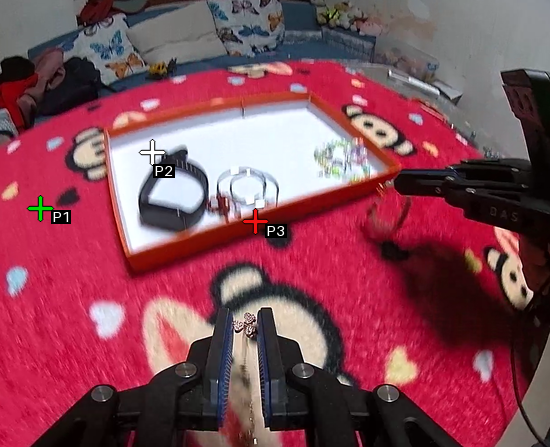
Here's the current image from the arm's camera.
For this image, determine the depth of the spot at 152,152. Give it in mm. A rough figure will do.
300
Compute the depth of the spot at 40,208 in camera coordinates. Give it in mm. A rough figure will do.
231
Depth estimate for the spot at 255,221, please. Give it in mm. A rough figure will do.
229
